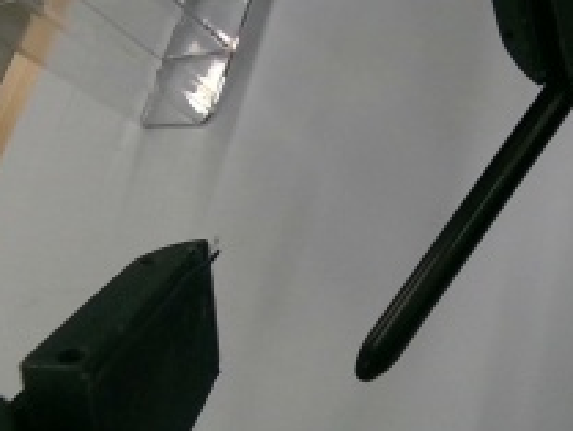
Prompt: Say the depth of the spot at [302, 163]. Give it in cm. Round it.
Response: 27 centimeters.

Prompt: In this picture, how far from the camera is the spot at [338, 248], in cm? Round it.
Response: 24 centimeters.

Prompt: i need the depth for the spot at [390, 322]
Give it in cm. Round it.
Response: 11 centimeters.

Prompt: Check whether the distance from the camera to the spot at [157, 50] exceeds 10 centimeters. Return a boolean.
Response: True

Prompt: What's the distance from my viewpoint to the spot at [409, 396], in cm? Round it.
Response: 20 centimeters.

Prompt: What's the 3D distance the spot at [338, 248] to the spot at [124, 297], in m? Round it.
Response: 0.16 meters.

